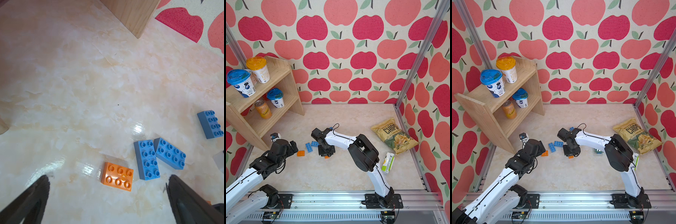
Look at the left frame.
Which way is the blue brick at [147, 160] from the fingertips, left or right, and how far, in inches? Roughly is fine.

Right 3 inches.

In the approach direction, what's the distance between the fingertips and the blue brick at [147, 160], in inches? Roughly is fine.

4 inches.

